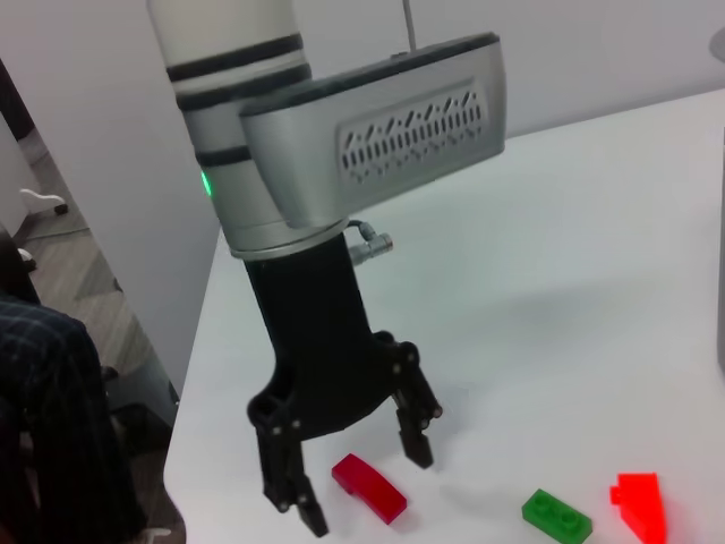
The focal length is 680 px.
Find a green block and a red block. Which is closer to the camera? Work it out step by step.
Green block: at (552, 516), depth ≈ 34.4 cm
Red block: at (356, 476), depth ≈ 38.7 cm
Compare the depths: 34.4 < 38.7
Closer: green block
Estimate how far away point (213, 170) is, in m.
0.282
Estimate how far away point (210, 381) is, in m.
0.508
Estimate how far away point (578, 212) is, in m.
0.587
